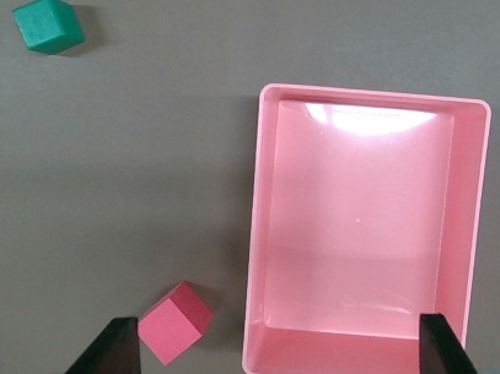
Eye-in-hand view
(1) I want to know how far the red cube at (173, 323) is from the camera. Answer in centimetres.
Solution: Around 55.8 cm
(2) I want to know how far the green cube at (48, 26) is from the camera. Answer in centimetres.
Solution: Around 54.1 cm
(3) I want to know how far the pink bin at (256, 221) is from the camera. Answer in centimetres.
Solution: Around 51.2 cm
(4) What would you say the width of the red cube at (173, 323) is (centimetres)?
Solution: Around 8.1 cm
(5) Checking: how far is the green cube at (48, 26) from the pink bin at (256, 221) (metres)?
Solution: Around 0.328 m
